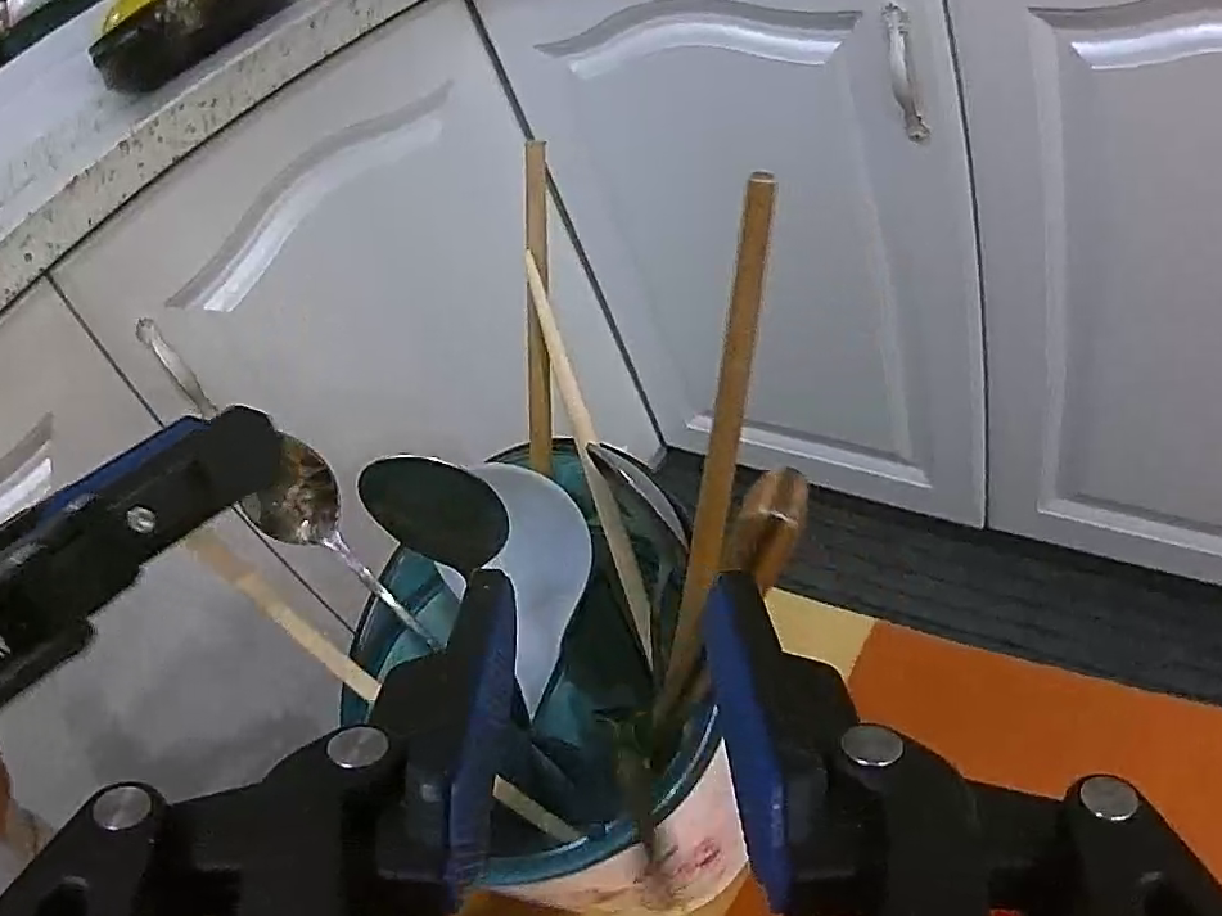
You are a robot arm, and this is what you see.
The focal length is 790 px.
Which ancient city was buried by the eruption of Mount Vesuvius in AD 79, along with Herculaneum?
The Roman city of Pompeii was buried in that eruption.
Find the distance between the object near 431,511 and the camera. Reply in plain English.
Somewhere near 20.6 cm.
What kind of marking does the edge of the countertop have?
Dark speckles
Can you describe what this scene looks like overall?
Black gripper jaws with blue pads reach towards a round container filled with utensils and wooden sticks. Behind it are pale kitchen cupboards with metal handles, and part of a countertop shows at the upper left. An orange and yellow surface is visible at the lower right.
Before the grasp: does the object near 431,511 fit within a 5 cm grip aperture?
Yes.
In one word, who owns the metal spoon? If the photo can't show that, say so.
Unknown
